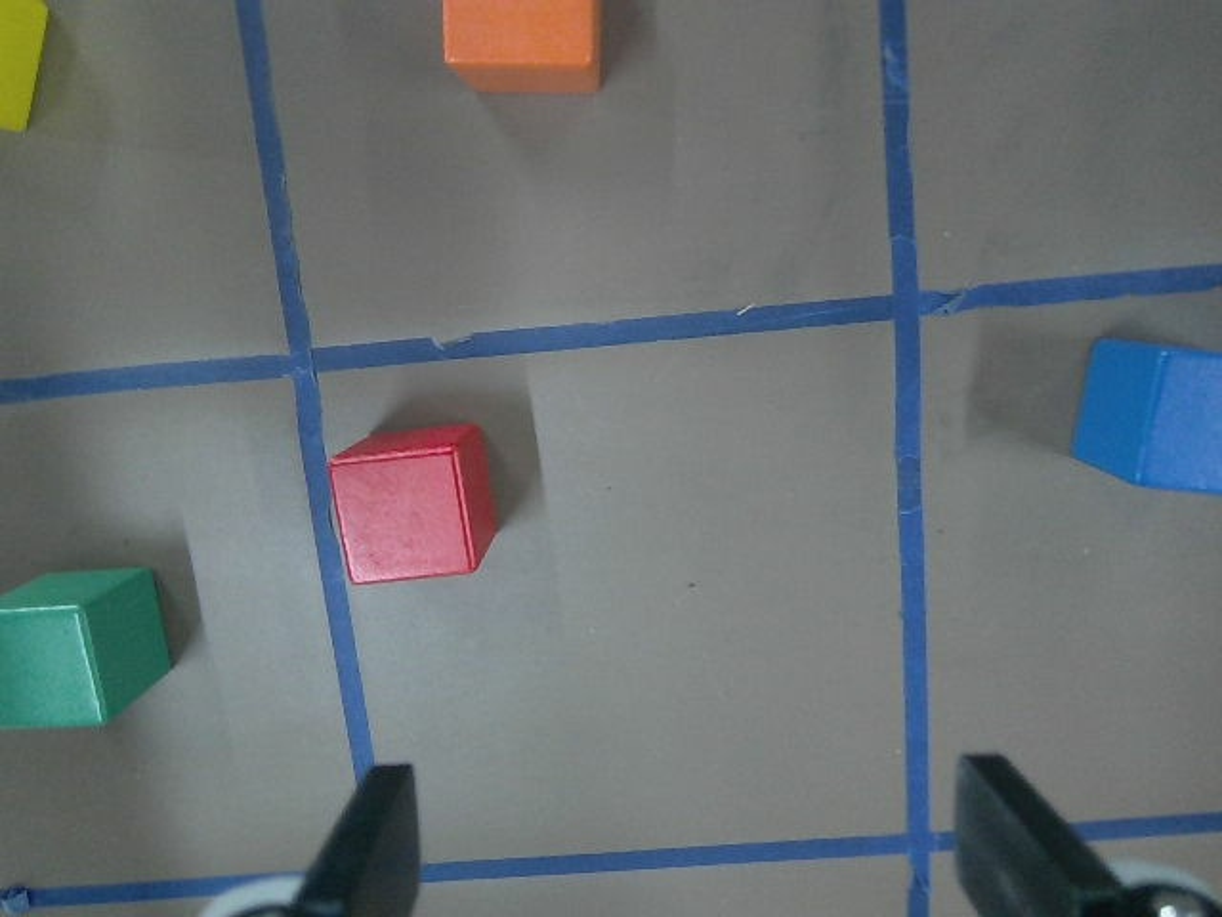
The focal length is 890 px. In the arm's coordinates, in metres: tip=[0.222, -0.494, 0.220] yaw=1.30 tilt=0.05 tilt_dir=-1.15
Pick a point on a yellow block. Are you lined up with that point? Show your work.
Yellow block: pixel (27, 37)
Going straight down, the gripper lands at: (662, 523)
Error right in the picture ≈ -0.237 m
Error up in the picture ≈ 0.196 m
Picture right, in the arm's axes = (cos(yaw), sin(yaw)) = (cos(1.30), sin(1.30)) = (0.267, 0.964)
Picture up, in the arm's axes = (-sin(yaw), cos(yaw)) = (-0.964, 0.267)
Move = error right × picture right + error up × picture up = -0.237 × (0.267, 0.964) + 0.196 × (-0.964, 0.267) = (-0.252, -0.176) m
New position = tip + move = (0.222, -0.494) + (-0.252, -0.176) = (-0.030, -0.670) m
Length of the move = √((-0.252)² + (-0.176)²) = 0.307 m
Lined up (within 0.02 m)? 0.307 ≥ 0.02, so no
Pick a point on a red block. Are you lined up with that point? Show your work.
Red block: pixel (413, 491)
Going straight down, the gripper lands at: (662, 523)
Error right in the picture ≈ -0.091 m
Error up in the picture ≈ 0.025 m
Picture right, in the arm's axes = (cos(yaw), sin(yaw)) = (cos(1.30), sin(1.30)) = (0.267, 0.964)
Picture up, in the arm's axes = (-sin(yaw), cos(yaw)) = (-0.964, 0.267)
Move = error right × picture right + error up × picture up = -0.091 × (0.267, 0.964) + 0.025 × (-0.964, 0.267) = (-0.048, -0.081) m
New position = tip + move = (0.222, -0.494) + (-0.048, -0.081) = (0.174, -0.575) m
Length of the move = √((-0.048)² + (-0.081)²) = 0.094 m
Lined up (within 0.02 m)? 0.094 ≥ 0.02, so no
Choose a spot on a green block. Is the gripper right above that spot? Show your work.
Green block: pixel (83, 635)
Going straight down, the gripper lands at: (662, 523)
Error right in the picture ≈ -0.222 m
Error up in the picture ≈ -0.030 m
Picture right, in the arm's axes = (cos(yaw), sin(yaw)) = (cos(1.30), sin(1.30)) = (0.267, 0.964)
Picture up, in the arm's axes = (-sin(yaw), cos(yaw)) = (-0.964, 0.267)
Move = error right × picture right + error up × picture up = -0.222 × (0.267, 0.964) + (-0.030) × (-0.964, 0.267) = (-0.030, -0.222) m
New position = tip + move = (0.222, -0.494) + (-0.030, -0.222) = (0.192, -0.716) m
Length of the move = √((-0.030)² + (-0.222)²) = 0.224 m
Lined up (within 0.02 m)? 0.224 ≥ 0.02, so no
